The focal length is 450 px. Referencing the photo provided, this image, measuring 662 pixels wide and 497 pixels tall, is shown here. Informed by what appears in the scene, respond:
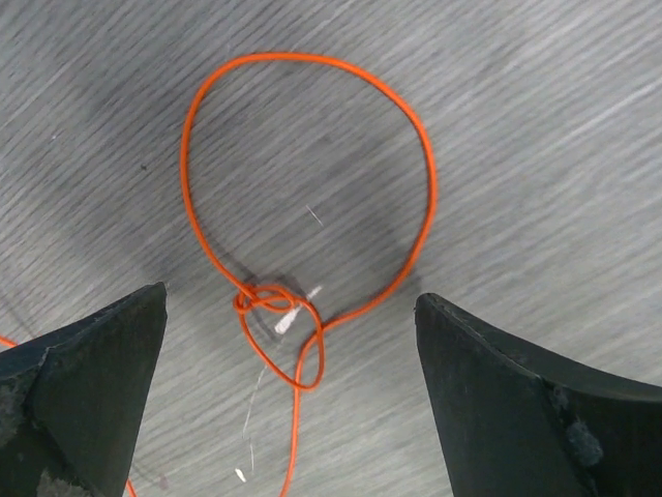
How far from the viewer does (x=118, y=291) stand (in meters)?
0.151

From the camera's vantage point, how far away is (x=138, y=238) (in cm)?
14.3

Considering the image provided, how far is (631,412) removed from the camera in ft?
0.187

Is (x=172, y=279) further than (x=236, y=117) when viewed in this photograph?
Yes

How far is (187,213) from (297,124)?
0.147 feet

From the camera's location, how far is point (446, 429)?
4.81 inches

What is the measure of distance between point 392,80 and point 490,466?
0.327 feet

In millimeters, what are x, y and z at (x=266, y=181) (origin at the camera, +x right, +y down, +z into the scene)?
(-20, -21, 138)

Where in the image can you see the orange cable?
[311,59]

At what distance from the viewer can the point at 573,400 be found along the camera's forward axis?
0.068 metres

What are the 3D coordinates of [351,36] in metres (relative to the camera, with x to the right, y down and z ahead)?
(0.005, -0.058, 0.122)

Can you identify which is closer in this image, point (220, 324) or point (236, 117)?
point (236, 117)

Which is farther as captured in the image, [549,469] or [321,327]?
[321,327]

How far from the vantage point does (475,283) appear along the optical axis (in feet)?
0.519

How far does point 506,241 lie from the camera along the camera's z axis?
5.98 inches

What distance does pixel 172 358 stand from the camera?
165 mm

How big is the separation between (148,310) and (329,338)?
6.6cm

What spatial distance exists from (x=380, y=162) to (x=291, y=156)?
1.07 inches
